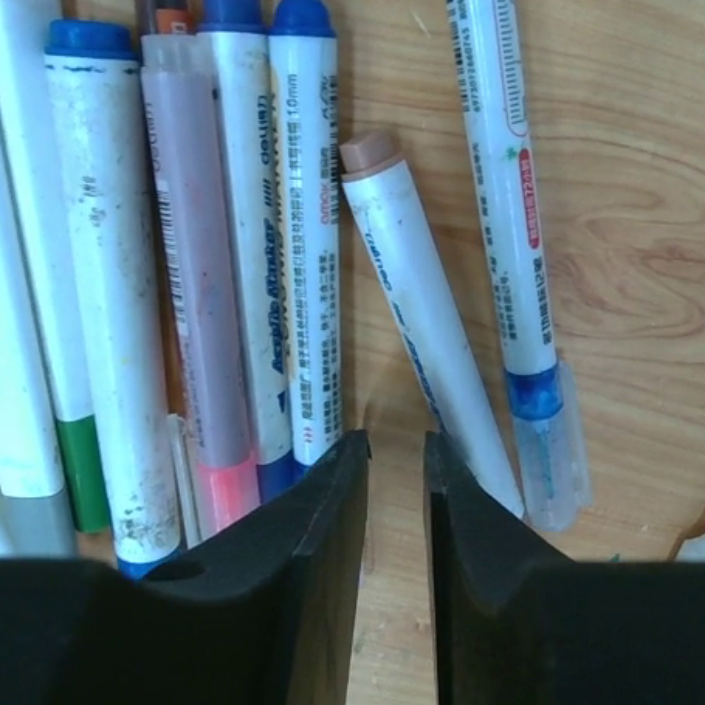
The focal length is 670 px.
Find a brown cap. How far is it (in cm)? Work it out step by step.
Position in the image: (371, 154)
Edges: (345, 165), (393, 141)
Apparent size = sqrt((393 - 345)**2 + (165 - 141)**2) = 54 px
Physical size ~ 1.1 cm
Depth = focal length * physical size / apparent size = 670 * 1.1 / 54 = 13.6 cm
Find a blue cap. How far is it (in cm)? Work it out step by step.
Position in the image: (92, 39)
Edges: (48, 36), (130, 43)
Apparent size = sqrt((130 - 48)**2 + (43 - 36)**2) = 82 px
Physical size ~ 1.3 cm
Depth = focal length * physical size / apparent size = 670 * 1.3 / 82 = 10.6 cm
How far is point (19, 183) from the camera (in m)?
0.121
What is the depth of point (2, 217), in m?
0.123
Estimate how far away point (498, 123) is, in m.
0.119
